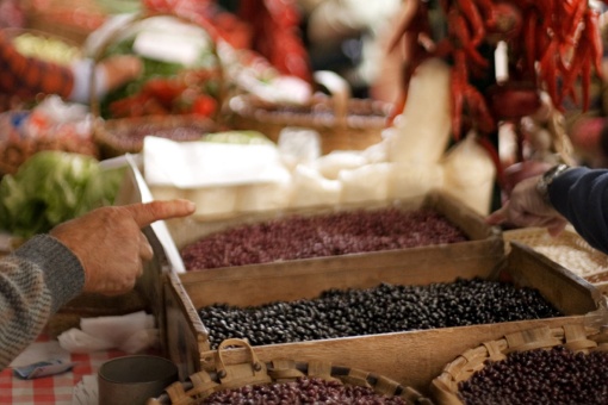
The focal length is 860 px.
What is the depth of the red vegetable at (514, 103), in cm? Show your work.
Edge pixels: (488, 100), (540, 100)
Real size ≈ 15.2 cm
Apparent size = 540 − 488 = 52 px
Depth = focal length × real size / apparent size = 860 × 15.2 / 52 = 251.4 cm
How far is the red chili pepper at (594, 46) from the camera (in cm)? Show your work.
Edge pixels: (587, 10), (602, 77)
Real size ≈ 19.3 cm
Apparent size = √((602 − 587)² + (77 − 10)²) = 69 px
Depth = focal length × real size / apparent size = 860 × 19.3 / 69 = 240.6 cm
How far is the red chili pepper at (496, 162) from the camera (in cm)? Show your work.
Edge pixels: (479, 135), (504, 187)
Real size ≈ 17.1 cm
Apparent size = √((504 − 479)² + (187 − 135)²) = 58 px
Depth = focal length × real size / apparent size = 860 × 17.1 / 58 = 253.6 cm
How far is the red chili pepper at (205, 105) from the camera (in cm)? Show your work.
Edge pixels: (192, 105), (216, 105)
Real size ≈ 12.2 cm
Apparent size = 216 − 192 = 24 px
Depth = focal length × real size / apparent size = 860 × 12.2 / 24 = 437.2 cm
